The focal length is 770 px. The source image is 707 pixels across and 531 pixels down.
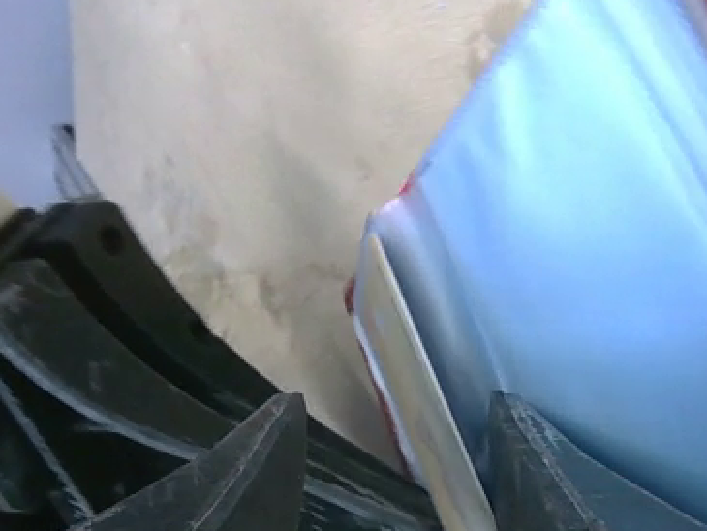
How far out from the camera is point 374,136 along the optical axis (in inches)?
8.50

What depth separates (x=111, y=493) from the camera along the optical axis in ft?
0.612

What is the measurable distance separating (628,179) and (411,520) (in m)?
0.113

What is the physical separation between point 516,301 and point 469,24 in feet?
0.248

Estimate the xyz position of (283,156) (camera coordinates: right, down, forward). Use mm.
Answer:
(-24, -38, 273)

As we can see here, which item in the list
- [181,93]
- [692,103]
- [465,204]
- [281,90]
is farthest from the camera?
[181,93]

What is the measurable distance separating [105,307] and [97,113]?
0.398 meters

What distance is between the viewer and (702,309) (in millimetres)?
100

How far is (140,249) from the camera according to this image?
7.72 inches

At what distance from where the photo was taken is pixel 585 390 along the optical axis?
0.394ft

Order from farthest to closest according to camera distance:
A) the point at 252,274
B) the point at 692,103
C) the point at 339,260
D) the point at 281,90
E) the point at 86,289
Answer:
the point at 252,274, the point at 281,90, the point at 339,260, the point at 86,289, the point at 692,103

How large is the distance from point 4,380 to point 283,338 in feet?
0.443

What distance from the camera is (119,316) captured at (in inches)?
7.24

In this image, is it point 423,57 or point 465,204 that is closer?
point 465,204

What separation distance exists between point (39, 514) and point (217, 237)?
0.177m

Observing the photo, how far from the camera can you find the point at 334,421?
25.9cm

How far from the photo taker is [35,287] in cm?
16.6

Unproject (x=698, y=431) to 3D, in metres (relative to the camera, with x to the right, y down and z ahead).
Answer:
(0.048, 0.023, 0.103)

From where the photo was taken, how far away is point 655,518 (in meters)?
0.081

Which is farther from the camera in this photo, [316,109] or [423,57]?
[316,109]

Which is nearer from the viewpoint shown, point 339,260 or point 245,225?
point 339,260

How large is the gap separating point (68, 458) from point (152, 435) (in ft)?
0.071

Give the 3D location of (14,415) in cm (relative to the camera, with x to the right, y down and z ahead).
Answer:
(-7.4, 3.3, 16.8)
